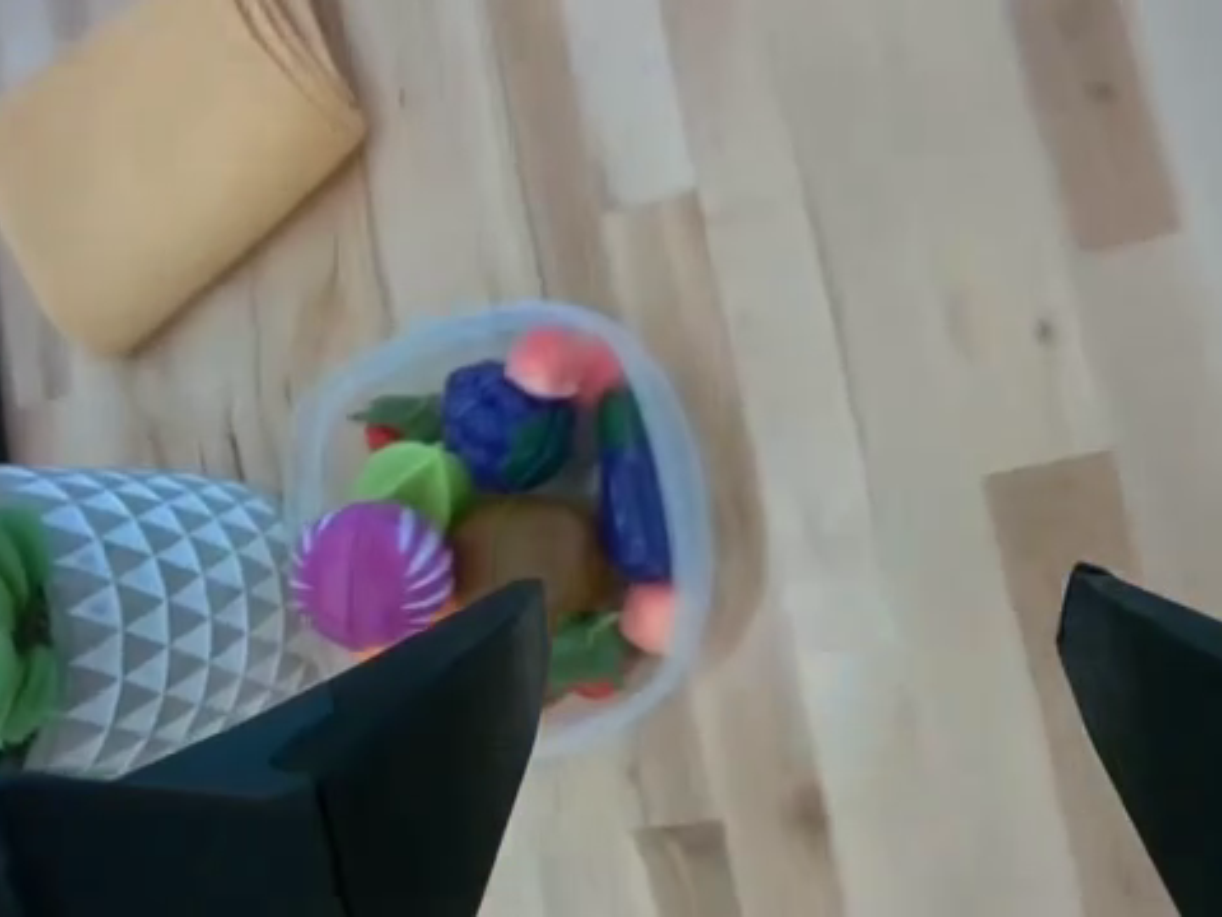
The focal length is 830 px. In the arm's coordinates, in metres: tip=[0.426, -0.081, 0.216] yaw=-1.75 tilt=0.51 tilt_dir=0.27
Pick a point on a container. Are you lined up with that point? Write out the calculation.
Container: at (406, 368)
Where the gripper would land: (886, 574)
Offset right in the picture ≈ -0.214 m
Offset up in the picture ≈ 0.093 m
Picture right, in the arm's axes = (cos(yaw), sin(yaw)) = (cos(-1.75), sin(-1.75)) = (-0.178, -0.984)
Picture up, in the arm's axes = (-sin(yaw), cos(yaw)) = (0.984, -0.178)
Move = offset right × picture right + offset up × picture up = -0.214 × (-0.178, -0.984) + 0.093 × (0.984, -0.178) = (0.130, 0.194) m
New position = tip + move = (0.426, -0.081) + (0.130, 0.194) = (0.556, 0.113) m
Length of the move = √(0.130² + 0.194²) = 0.234 m
Lined up (within 0.02 m)? 0.234 ≥ 0.02, so no
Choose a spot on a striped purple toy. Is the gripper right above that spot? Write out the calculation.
Striped purple toy: at (372, 561)
Where the gripper would land: (886, 574)
Offset right in the picture ≈ -0.170 m
Offset up in the picture ≈ 0.006 m
Picture right, in the arm's axes = (cos(yaw), sin(yaw)) = (cos(-1.75), sin(-1.75)) = (-0.178, -0.984)
Picture up, in the arm's axes = (-sin(yaw), cos(yaw)) = (0.984, -0.178)
Move = offset right × picture right + offset up × picture up = -0.170 × (-0.178, -0.984) + 0.006 × (0.984, -0.178) = (0.036, 0.166) m
New position = tip + move = (0.426, -0.081) + (0.036, 0.166) = (0.462, 0.085) m
Length of the move = √(0.036² + 0.166²) = 0.170 m
Lined up (within 0.02 m)? 0.170 ≥ 0.02, so no
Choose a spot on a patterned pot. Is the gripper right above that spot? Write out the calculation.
Patterned pot: at (182, 640)
Where the gripper would land: (886, 574)
Offset right in the picture ≈ -0.255 m
Offset up in the picture ≈ -0.024 m
Picture right, in the arm's axes = (cos(yaw), sin(yaw)) = (cos(-1.75), sin(-1.75)) = (-0.178, -0.984)
Picture up, in the arm's axes = (-sin(yaw), cos(yaw)) = (0.984, -0.178)
Move = offset right × picture right + offset up × picture up = -0.255 × (-0.178, -0.984) + (-0.024) × (0.984, -0.178) = (0.022, 0.255) m
New position = tip + move = (0.426, -0.081) + (0.022, 0.255) = (0.448, 0.174) m
Length of the move = √(0.022² + 0.255²) = 0.256 m
Lined up (within 0.02 m)? 0.256 ≥ 0.02, so no
